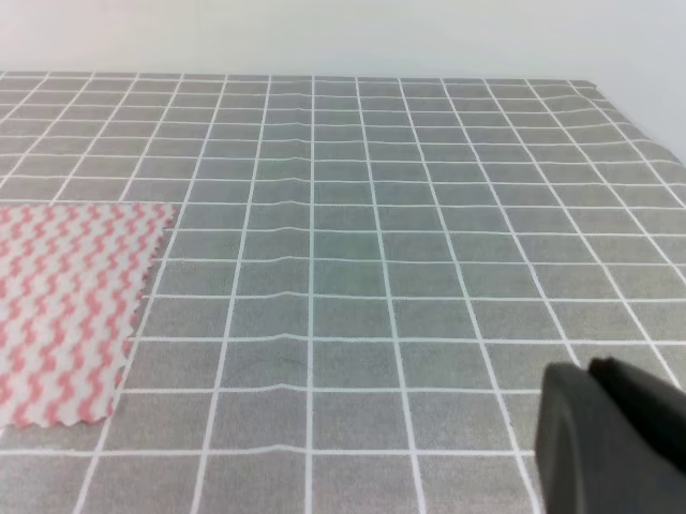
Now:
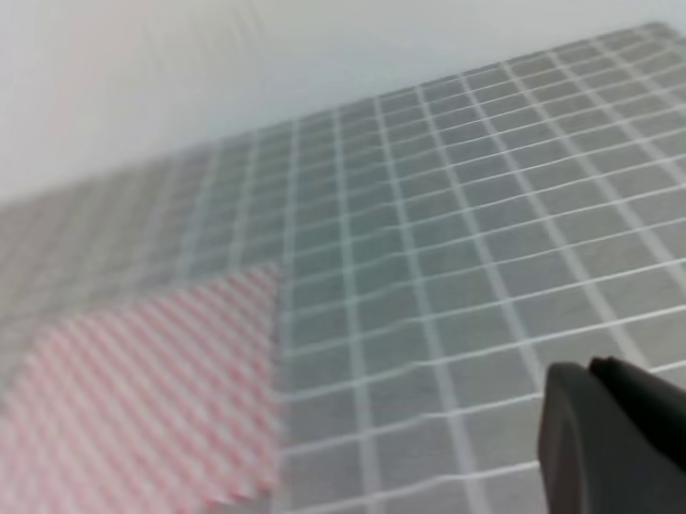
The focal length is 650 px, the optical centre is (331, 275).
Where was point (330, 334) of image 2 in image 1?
[208, 288]
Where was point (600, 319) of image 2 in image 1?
[476, 335]
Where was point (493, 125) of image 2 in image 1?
[420, 137]
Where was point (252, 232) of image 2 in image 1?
[152, 170]
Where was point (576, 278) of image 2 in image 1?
[462, 293]
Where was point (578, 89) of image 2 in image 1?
[505, 127]
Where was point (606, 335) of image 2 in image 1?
[477, 350]
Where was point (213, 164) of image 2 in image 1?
[129, 93]
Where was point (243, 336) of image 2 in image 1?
[114, 268]
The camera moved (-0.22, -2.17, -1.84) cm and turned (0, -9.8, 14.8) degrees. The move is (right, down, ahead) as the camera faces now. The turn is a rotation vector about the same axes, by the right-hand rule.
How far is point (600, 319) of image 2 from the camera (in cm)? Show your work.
In image 1: (476, 335)
Lens distortion: small
Without the rotation = (476, 335) rotated by (0, 9.8, -14.8) degrees = (609, 282)
Shift in y = 282 - 319 = -37 px
Pixels from centre = 282 - 275 = 7 px
Depth = (focal length · move down - pixels from centre · move ahead) / shift = (650 · (-2.17) - 7 · (-1.84)) / (-37) = (-1410.5 - (-12.88)) / (-37) = -1397.62 / (-37) = 37.8 cm
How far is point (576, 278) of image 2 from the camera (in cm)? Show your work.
In image 1: (462, 293)
Lens distortion: small
Without the rotation = (462, 293) rotated by (0, 9.8, -14.8) degrees = (582, 243)
Shift in y = 243 - 278 = -35 px
Pixels from centre = 243 - 275 = -32 px
Depth = (focal length · move down - pixels from centre · move ahead) / shift = (650 · (-2.17) - (-32) · (-1.84)) / (-35) = (-1410.5 - 58.88) / (-35) = -1469.38 / (-35) = 42.0 cm
